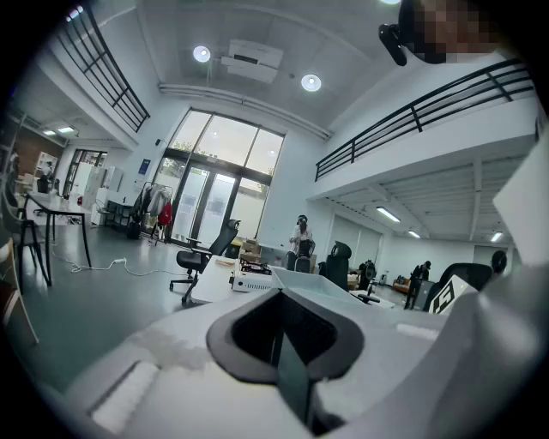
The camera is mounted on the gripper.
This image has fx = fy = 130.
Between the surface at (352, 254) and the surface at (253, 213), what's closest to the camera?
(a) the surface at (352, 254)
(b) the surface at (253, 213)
b
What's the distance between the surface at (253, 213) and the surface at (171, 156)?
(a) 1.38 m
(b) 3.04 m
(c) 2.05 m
b
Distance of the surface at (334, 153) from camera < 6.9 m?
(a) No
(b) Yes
b
